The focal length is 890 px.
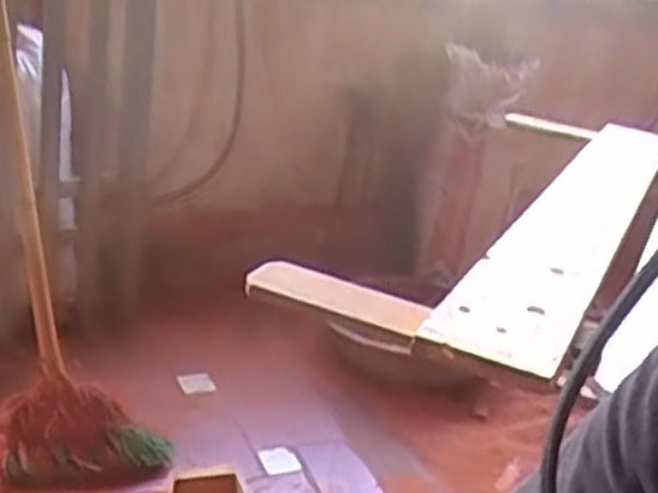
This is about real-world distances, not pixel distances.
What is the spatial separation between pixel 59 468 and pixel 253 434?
1.526 ft

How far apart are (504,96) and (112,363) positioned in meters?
1.412

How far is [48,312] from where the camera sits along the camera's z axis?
5.715 ft

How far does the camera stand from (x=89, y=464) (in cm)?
166.7

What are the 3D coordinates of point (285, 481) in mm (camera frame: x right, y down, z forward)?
(-85, 459, 1741)

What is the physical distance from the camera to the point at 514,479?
183.5cm

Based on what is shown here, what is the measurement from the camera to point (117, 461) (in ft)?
5.621

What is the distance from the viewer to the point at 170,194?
252.6cm

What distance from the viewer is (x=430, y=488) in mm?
1773

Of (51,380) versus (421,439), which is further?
(421,439)

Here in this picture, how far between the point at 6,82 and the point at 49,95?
11.1 centimetres

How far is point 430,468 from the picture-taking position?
1.838 m

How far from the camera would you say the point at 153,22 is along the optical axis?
219.7 cm

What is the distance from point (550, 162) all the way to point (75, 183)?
1.469m

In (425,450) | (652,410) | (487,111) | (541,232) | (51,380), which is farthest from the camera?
(487,111)

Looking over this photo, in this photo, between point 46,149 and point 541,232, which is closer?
point 541,232

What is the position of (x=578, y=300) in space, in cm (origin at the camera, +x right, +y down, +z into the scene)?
(20.4, 4.4, 73.6)

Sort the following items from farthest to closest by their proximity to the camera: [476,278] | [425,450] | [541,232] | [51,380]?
[425,450]
[51,380]
[541,232]
[476,278]

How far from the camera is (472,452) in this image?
1.921 metres

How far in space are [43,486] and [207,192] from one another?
0.915m

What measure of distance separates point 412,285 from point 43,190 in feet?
3.594

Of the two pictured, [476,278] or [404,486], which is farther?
[404,486]

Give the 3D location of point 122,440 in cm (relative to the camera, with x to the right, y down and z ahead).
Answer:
(-38.0, 35.6, 163.1)
